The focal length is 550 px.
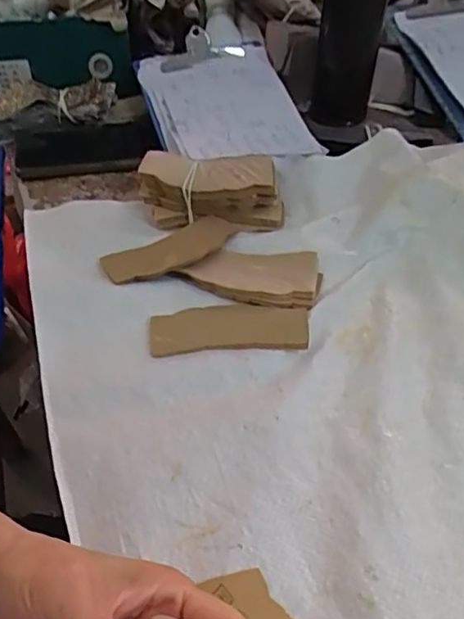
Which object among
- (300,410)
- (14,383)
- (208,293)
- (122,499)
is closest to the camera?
(122,499)

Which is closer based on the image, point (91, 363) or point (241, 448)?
point (241, 448)

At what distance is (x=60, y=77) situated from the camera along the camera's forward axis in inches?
24.45

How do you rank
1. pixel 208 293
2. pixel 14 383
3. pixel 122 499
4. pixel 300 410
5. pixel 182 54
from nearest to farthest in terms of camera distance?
pixel 122 499, pixel 300 410, pixel 208 293, pixel 182 54, pixel 14 383

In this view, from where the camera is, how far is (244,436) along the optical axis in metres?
0.330

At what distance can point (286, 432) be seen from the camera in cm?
33.4

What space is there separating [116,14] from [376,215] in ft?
1.154

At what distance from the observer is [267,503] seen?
0.973 feet

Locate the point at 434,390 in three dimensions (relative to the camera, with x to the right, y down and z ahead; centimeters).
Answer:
(13.6, 5.5, 37.1)

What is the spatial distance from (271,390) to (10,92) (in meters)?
0.470

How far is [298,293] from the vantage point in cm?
42.4

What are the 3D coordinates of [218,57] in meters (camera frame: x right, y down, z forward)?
(-0.014, -0.266, 0.641)

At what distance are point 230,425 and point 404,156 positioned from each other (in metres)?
0.335

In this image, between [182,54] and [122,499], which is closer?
[122,499]

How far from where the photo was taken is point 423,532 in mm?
287

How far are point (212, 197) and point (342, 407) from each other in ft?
0.718

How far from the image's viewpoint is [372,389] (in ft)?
1.191

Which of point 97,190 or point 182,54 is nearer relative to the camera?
point 97,190

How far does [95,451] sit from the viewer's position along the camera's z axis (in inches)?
12.56

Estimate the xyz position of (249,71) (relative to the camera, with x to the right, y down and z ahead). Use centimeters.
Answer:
(1.8, -25.0, 63.8)

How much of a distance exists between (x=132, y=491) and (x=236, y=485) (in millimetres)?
60

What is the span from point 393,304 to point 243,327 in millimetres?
119

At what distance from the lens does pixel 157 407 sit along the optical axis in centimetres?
35.0
